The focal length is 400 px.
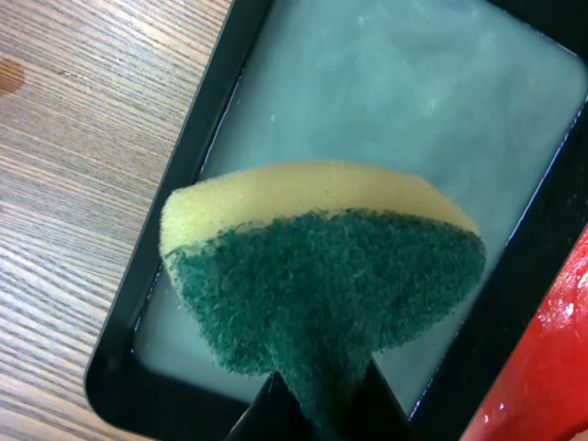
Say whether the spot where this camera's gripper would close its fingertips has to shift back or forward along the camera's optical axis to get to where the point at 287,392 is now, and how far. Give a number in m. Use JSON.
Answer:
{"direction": "back", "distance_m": 0.025}

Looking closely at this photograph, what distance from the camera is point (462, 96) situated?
201 millimetres

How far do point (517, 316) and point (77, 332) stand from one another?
0.233m

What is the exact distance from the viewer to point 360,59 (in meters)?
0.197

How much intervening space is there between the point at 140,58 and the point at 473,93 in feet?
0.552

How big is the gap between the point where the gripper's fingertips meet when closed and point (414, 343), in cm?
15.3

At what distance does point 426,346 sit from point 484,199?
0.301 feet

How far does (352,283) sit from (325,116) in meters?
0.148

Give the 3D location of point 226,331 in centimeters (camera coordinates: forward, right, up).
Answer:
(7.3, -1.2, -2.0)

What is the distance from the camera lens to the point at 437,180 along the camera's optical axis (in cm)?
21.0

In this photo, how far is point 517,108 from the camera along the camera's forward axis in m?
0.201

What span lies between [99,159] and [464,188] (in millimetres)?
191

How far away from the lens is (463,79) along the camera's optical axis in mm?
199

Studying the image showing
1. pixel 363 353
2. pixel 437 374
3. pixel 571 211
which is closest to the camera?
pixel 363 353

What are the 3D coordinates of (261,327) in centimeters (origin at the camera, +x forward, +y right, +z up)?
(7.3, -0.6, -1.9)

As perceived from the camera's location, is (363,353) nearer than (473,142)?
Yes

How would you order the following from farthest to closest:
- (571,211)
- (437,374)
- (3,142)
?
(437,374) → (3,142) → (571,211)

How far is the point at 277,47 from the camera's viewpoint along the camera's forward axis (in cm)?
19.5

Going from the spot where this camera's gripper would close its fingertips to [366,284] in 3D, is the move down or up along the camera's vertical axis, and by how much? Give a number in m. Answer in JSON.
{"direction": "up", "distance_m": 0.022}

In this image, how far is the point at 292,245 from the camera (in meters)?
0.066

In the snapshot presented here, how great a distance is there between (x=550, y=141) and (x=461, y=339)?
0.400 ft

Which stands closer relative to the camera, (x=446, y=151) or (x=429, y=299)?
(x=429, y=299)

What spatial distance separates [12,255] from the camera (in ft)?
0.712

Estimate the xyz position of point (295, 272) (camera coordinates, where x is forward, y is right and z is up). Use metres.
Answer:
(0.068, 0.000, -0.009)

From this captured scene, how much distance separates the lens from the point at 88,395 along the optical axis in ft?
0.609

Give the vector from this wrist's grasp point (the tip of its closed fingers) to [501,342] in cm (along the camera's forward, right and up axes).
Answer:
(10.0, 9.9, -2.9)

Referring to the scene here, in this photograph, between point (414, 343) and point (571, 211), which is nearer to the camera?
point (571, 211)
